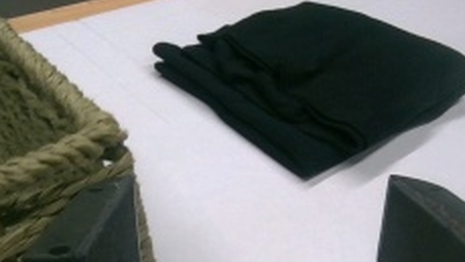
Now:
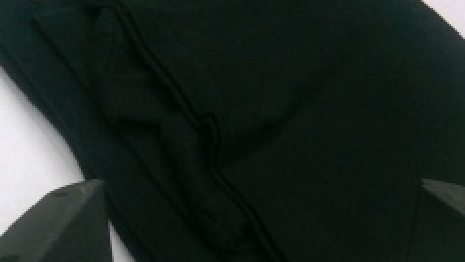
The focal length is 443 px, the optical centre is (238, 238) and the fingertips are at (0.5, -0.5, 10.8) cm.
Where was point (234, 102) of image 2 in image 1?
[289, 64]
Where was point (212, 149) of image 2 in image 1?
[280, 81]
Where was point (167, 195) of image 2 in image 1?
[259, 105]
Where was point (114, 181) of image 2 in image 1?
[232, 103]
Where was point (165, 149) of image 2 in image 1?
[256, 87]
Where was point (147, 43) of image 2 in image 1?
[242, 46]
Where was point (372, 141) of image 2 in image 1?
[368, 77]
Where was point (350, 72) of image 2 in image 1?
[350, 54]
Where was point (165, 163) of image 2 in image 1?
[257, 93]
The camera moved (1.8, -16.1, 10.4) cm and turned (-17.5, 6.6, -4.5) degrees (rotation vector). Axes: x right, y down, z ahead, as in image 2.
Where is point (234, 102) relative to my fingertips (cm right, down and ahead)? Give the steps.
Match in image 1: (289, 64)
Lens distortion: small
Corrected for the turn = (289, 64) rotated by (17.5, -6.6, 4.5) degrees = (264, -113)
Shift in y = -113 - 102 = -215 px
Pixels from centre = -113 - 238 = -351 px
Depth = (focal length * move down - pixels from centre * move ahead) / shift = (443 * (-16.1) - (-351) * 10.4) / (-215) = (-7132.3 - (-3650.4)) / (-215) = -3481.9 / (-215) = 16.2 cm
Right of the camera = (x - centre x) * depth / focal length = (234 - 238) * 16.2 / 443 = -0.1 cm
Down from the camera = (y - centre y) * depth / focal length = (102 - 238) * 16.2 / 443 = -5.0 cm
Offset = (right, down, depth) - fingertips = (-0.1, -5.0, 16.2) - (0.5, -0.5, 10.8) = (-0.6, -4.5, 5.4) cm
Between the fingers? no
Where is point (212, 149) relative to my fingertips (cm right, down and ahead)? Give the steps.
Match in image 1: (280, 81)
Lens distortion: small
Corrected for the turn = (280, 81) rotated by (17.5, -6.6, 4.5) degrees = (252, -91)
Shift in y = -91 - 149 = -240 px
Pixels from centre = -91 - 238 = -329 px
Depth = (focal length * move down - pixels from centre * move ahead) / shift = (443 * (-16.1) - (-329) * 10.4) / (-240) = (-7132.3 - (-3421.6)) / (-240) = -3710.7 / (-240) = 15.5 cm
Right of the camera = (x - centre x) * depth / focal length = (212 - 238) * 15.5 / 443 = -0.9 cm
Down from the camera = (y - centre y) * depth / focal length = (149 - 238) * 15.5 / 443 = -3.1 cm
Offset = (right, down, depth) - fingertips = (-0.9, -3.1, 15.5) - (0.5, -0.5, 10.8) = (-1.4, -2.6, 4.7) cm
Between the fingers? no
